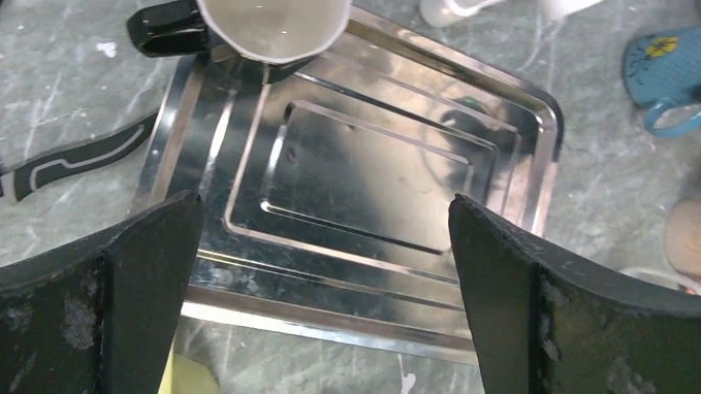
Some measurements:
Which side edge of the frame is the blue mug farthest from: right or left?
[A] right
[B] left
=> B
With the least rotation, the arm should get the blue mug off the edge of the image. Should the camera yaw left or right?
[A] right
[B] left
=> B
